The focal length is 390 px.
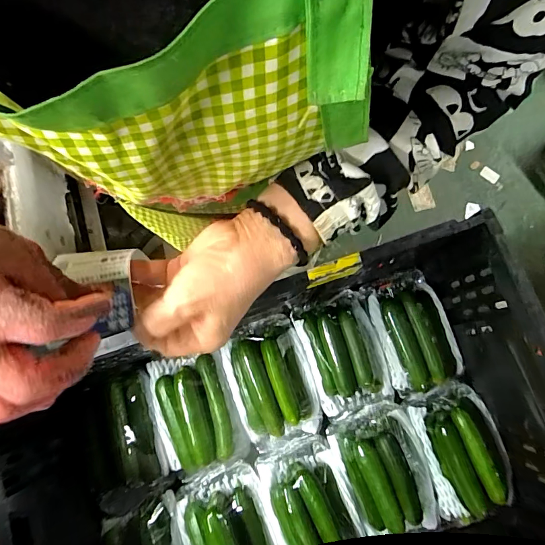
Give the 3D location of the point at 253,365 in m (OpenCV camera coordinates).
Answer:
(-0.026, 0.129, 0.539)

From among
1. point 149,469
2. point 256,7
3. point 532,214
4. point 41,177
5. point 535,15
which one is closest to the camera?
point 256,7

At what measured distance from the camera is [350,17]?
13.6cm

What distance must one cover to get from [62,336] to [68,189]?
3.127ft

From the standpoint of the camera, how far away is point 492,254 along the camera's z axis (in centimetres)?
43.1

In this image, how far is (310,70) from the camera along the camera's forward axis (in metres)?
0.150

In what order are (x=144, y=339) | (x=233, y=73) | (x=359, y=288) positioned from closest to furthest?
1. (x=233, y=73)
2. (x=144, y=339)
3. (x=359, y=288)

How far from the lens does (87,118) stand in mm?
136

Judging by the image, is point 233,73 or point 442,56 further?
point 442,56

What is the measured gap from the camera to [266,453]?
1.830 ft

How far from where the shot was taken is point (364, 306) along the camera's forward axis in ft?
1.946

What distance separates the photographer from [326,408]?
0.567 m

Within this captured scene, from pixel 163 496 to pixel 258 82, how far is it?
1.801 feet

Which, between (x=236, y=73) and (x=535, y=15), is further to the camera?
(x=535, y=15)

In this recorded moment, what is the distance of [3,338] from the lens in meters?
0.204

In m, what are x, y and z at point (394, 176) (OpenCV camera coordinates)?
(0.084, -0.066, 0.268)

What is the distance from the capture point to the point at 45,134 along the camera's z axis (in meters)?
0.153

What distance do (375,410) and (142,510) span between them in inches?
13.45

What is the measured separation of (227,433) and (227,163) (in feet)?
1.401

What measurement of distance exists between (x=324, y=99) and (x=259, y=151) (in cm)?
4.8

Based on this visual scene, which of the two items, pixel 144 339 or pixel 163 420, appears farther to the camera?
pixel 163 420

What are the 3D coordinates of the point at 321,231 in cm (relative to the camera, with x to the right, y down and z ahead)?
(3.4, -2.8, 27.1)

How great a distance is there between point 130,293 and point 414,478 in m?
0.446
